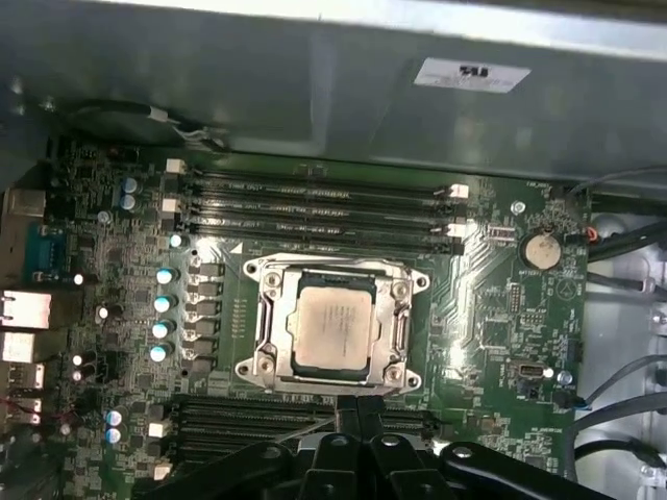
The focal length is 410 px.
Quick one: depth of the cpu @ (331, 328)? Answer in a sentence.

The cpu @ (331, 328) has a depth from the camera of 22.4 centimeters.

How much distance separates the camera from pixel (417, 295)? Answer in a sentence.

Seen from the camera, pixel (417, 295) lies at a depth of 23.5 centimeters.

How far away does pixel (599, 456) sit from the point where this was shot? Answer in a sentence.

The camera sees pixel (599, 456) at a depth of 25.3 centimeters.

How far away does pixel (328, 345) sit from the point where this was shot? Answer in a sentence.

Pixel (328, 345) lies at roughly 22.5 centimeters from the camera.

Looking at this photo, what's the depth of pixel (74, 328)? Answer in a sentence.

The range from the camera to pixel (74, 328) is 22.7 centimeters.

